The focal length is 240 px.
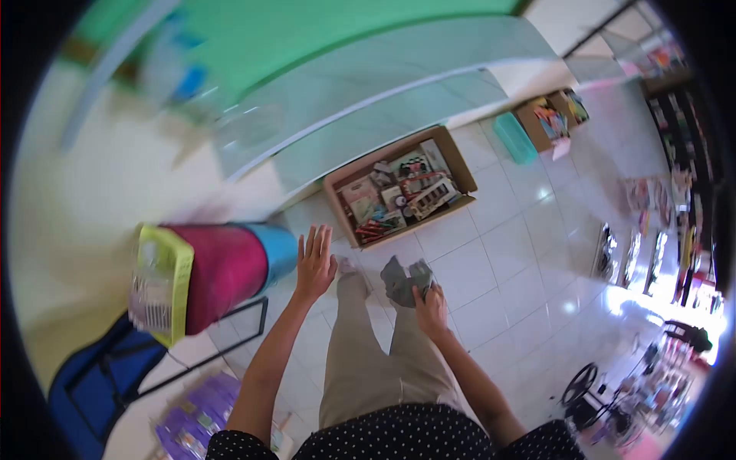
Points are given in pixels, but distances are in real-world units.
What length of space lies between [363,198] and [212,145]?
86.0cm

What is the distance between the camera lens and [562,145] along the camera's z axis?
895 mm

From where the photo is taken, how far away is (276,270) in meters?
0.868

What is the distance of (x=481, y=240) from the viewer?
1118mm

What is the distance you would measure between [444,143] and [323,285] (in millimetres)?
832

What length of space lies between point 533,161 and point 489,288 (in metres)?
0.755

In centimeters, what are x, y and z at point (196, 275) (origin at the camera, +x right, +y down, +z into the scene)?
(-40.2, 8.8, 43.5)

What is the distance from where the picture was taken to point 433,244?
3.811ft

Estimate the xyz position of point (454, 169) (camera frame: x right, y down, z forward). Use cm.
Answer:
(38.7, -31.3, 100.2)

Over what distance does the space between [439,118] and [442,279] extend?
87.6 centimetres

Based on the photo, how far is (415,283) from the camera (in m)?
0.467

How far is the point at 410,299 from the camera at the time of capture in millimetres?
475

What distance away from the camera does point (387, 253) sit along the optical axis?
1.203 metres

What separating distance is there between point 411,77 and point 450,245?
0.995 metres

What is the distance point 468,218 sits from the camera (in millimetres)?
1124

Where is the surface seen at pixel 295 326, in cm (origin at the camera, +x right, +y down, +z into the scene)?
(-13.6, 16.2, 39.3)

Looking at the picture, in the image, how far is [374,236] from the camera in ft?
3.390

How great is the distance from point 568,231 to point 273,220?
5.692ft
